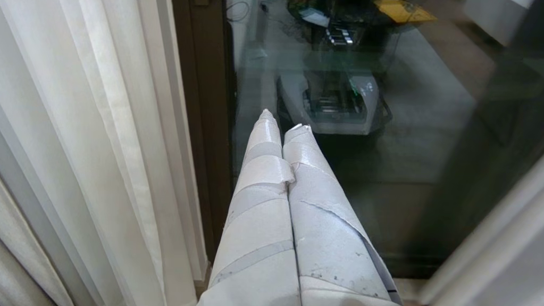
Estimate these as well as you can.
Q: Find a balcony door and give the pixel. (Use 'NOT_FOUND' if it's out of view.)
A: [389, 144]
Q: Looking at this photo, what's the depth of point [492, 114]? Roughly is fine.
A: 35 inches
Q: Estimate how far from the lens point [192, 234] is. Roughly is fine.
A: 39 inches
